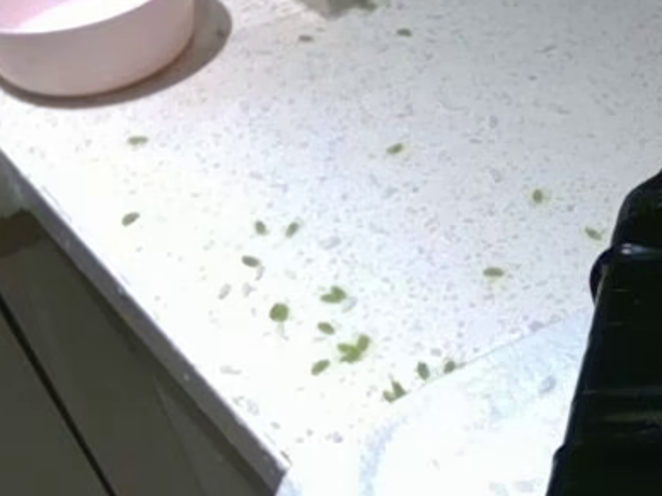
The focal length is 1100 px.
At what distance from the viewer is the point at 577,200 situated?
476mm

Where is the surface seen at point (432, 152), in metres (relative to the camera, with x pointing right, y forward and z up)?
(0.048, 0.523, 0.045)

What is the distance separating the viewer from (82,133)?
0.581 metres

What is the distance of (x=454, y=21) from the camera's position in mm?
605

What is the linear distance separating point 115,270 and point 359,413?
0.471 ft

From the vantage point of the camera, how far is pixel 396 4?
62.6cm

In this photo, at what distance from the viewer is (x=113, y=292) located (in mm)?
517

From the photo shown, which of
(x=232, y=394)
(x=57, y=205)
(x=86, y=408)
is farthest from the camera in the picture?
(x=86, y=408)

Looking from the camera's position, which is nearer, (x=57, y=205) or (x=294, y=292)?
(x=294, y=292)

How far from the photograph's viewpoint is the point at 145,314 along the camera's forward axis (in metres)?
0.484

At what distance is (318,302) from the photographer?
0.462 metres

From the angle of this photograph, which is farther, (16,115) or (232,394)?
(16,115)

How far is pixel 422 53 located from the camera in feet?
1.925

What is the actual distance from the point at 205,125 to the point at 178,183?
44 mm

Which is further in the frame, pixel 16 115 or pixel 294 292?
pixel 16 115

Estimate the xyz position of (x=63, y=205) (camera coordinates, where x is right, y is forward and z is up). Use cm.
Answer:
(-11.4, 54.3, 1.9)

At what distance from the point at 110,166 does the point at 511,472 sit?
0.892 feet

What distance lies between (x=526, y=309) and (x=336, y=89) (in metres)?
0.190

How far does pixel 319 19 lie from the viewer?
24.63 inches

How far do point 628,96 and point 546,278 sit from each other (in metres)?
0.135

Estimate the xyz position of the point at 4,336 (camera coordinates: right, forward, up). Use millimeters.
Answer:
(-170, 664, -48)

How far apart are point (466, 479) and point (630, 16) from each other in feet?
1.036

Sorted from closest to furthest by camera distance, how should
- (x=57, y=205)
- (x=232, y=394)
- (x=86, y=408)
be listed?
(x=232, y=394), (x=57, y=205), (x=86, y=408)
